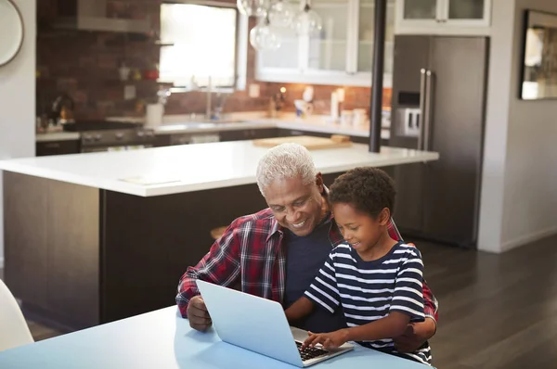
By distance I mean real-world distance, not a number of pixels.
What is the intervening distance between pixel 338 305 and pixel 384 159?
124 inches

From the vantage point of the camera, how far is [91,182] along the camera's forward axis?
13.7ft

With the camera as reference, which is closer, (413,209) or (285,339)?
(285,339)

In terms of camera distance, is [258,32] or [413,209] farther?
[413,209]

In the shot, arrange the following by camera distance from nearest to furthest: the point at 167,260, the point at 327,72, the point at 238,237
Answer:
the point at 238,237 < the point at 167,260 < the point at 327,72

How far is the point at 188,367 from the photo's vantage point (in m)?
2.07

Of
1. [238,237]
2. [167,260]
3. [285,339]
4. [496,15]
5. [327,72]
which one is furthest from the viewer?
[327,72]

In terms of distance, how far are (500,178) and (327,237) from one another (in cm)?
440

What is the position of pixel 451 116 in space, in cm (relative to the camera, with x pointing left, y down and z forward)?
(-141, -55, 681)

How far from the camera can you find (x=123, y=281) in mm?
4363

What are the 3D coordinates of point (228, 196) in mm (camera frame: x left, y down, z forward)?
(292, 68, 4930)

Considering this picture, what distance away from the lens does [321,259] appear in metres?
2.56

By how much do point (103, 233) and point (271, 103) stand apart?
4.95 m

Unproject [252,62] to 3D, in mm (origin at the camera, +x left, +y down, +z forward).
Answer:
(277, -1279, 8781)

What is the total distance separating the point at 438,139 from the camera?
6891 millimetres

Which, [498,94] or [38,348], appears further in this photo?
[498,94]

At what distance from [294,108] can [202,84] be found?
3.71ft

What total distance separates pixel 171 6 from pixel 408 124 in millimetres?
2564

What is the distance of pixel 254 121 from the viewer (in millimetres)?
8219

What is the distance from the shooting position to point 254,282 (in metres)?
2.65

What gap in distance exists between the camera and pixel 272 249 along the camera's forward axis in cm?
260

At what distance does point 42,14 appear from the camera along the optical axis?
6797mm

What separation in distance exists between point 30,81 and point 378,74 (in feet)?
7.81
